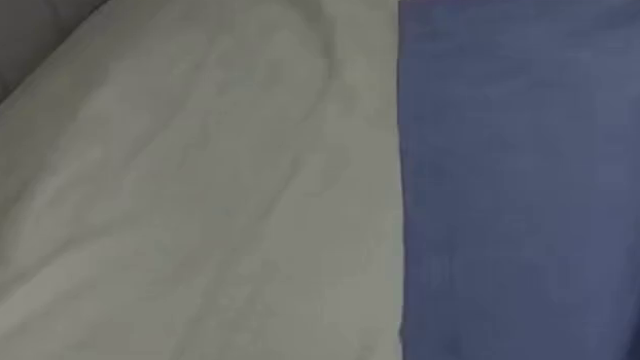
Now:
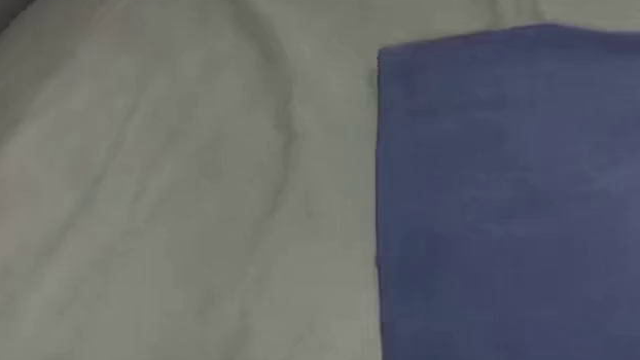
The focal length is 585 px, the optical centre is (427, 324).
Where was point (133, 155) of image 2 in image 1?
[205, 85]
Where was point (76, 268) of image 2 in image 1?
[161, 155]
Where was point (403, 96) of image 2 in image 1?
[419, 26]
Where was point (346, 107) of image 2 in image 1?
[376, 39]
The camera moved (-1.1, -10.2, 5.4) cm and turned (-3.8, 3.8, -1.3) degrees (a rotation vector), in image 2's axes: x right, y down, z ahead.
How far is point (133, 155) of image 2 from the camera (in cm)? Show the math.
Match in image 1: (205, 85)
Lens distortion: too large to triangulate
Depth ≈ 29.6 cm
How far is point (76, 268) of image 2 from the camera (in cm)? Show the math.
Match in image 1: (161, 155)
Lens distortion: too large to triangulate
Depth ≈ 25.2 cm
